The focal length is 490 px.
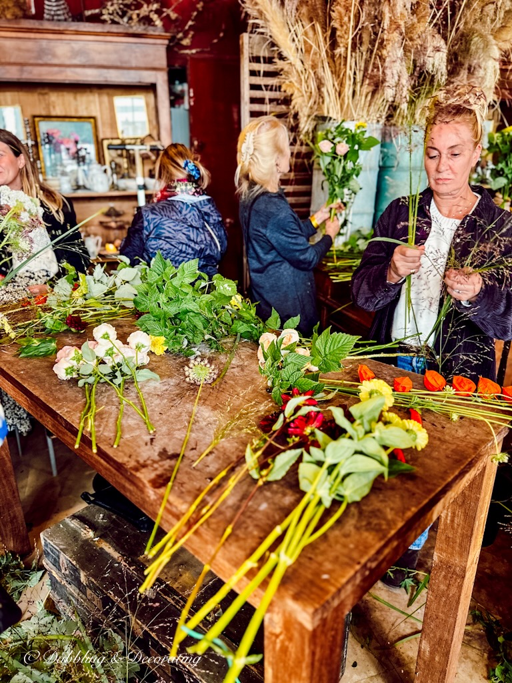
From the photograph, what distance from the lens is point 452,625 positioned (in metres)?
1.30

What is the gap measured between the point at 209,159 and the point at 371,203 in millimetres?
1733

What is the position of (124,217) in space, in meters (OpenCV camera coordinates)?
(-1.09, -1.03, 4.07)

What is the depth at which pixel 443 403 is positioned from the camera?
3.91 ft

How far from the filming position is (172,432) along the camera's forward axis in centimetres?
111

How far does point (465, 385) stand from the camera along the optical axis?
1.21 m

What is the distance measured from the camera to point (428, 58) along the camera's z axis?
103 inches

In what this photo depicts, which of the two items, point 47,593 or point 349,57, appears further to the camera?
point 349,57

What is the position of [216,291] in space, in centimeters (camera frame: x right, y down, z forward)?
(-12, -16, 153)

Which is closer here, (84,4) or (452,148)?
(452,148)

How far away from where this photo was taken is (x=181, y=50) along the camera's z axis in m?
3.86

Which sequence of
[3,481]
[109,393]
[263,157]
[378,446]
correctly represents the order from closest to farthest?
[378,446] < [109,393] < [3,481] < [263,157]

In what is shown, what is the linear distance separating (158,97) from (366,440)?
3.43 metres

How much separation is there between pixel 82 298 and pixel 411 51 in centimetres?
214

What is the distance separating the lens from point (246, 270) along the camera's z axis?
3.66 m

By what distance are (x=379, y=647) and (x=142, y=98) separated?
3889 mm

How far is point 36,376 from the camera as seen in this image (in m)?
1.40

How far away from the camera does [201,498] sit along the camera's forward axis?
88cm

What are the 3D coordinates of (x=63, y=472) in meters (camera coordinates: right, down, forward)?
(-1.05, 0.72, 2.69)

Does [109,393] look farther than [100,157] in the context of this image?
No

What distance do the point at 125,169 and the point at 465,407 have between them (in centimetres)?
357

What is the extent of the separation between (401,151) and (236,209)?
1.75m

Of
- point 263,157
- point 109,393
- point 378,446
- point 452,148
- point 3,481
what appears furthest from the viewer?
point 263,157
